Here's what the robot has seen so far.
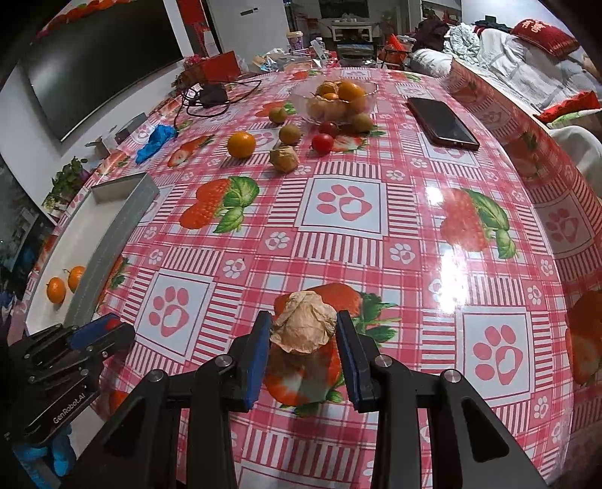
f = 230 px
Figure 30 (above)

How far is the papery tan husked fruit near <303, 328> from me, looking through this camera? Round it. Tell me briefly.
Estimated at 10 cm.
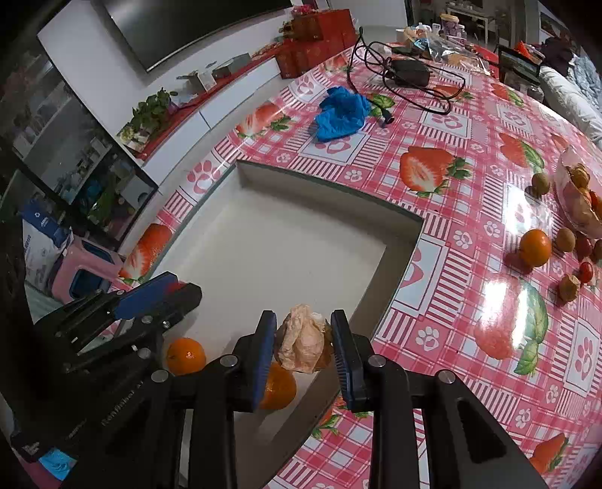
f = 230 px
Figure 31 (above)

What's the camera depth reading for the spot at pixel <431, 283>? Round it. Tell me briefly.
Maybe 16 cm.
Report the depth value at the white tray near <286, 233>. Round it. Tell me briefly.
Roughly 22 cm.
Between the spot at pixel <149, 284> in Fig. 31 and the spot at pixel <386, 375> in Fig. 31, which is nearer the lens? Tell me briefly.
The spot at pixel <386, 375> in Fig. 31, by the look of it.
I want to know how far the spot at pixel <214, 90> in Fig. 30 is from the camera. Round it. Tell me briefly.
It's 41 cm away.
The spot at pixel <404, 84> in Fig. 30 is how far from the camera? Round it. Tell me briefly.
About 37 cm.
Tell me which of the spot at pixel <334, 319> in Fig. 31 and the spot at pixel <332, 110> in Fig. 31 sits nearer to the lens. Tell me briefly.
The nearer one is the spot at pixel <334, 319> in Fig. 31.
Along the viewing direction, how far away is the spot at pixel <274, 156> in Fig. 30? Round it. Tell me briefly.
The camera is 22 cm from the spot at pixel <274, 156> in Fig. 30.
